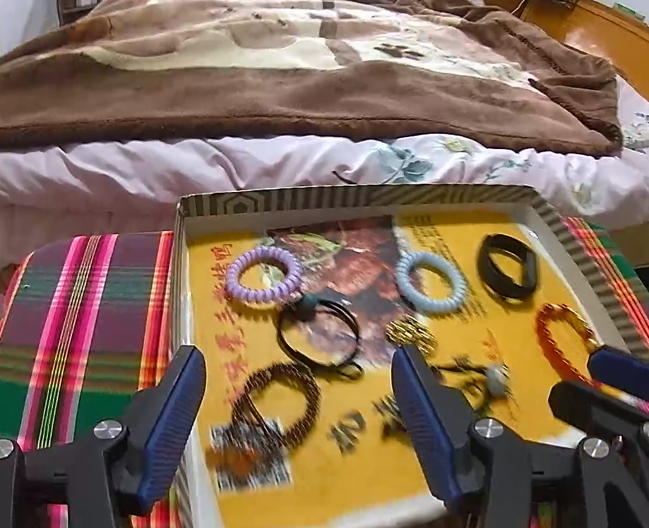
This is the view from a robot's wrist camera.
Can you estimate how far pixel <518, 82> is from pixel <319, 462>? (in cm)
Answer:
112.8
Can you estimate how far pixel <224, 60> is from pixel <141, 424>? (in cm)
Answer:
74.5
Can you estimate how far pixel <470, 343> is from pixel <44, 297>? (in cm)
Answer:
30.2
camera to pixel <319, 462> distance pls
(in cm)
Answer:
18.5
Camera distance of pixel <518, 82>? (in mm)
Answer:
936
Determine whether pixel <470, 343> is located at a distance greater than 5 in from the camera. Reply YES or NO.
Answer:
YES
